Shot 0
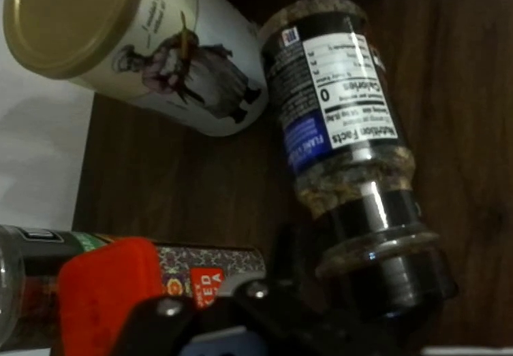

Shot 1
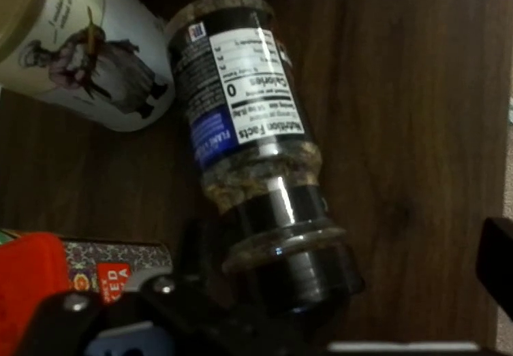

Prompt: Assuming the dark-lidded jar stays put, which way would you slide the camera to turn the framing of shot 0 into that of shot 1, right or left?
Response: right

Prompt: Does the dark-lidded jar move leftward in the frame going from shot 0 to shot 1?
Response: yes

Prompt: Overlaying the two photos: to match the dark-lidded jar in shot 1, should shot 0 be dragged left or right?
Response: left

